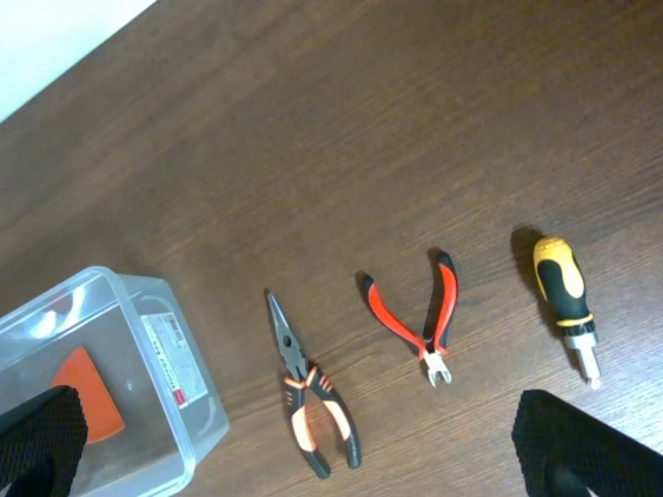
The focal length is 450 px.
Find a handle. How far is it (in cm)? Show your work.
Position in the image: (558, 274)
Edge pixels: (546, 237), (576, 328)
Size in pixels = √((576 - 546)² + (328 - 237)²) = 96 px
Real size ≈ 7.1 cm
Distance from the camera = focal length × real size / size in pixels = 450 × 7.1 / 96 = 33.3 cm
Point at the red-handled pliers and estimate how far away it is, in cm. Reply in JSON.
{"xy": [433, 345], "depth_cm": 37.0}
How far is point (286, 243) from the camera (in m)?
0.417
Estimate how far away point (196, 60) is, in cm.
45.4
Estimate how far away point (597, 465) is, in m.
0.070
